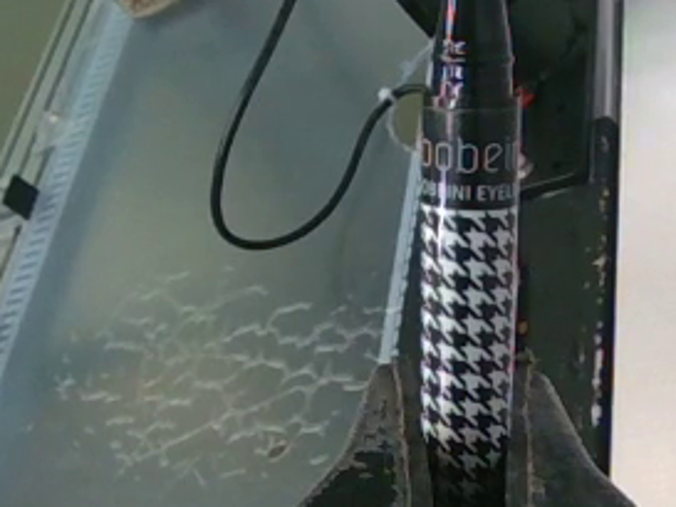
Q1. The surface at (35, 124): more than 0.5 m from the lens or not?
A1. yes

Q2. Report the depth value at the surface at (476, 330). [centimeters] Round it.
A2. about 11 cm

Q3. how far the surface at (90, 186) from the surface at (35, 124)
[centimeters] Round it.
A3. about 15 cm

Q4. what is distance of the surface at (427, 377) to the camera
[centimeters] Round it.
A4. about 11 cm

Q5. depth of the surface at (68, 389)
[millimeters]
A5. about 726 mm

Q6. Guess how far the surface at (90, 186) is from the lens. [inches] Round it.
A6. about 34 in

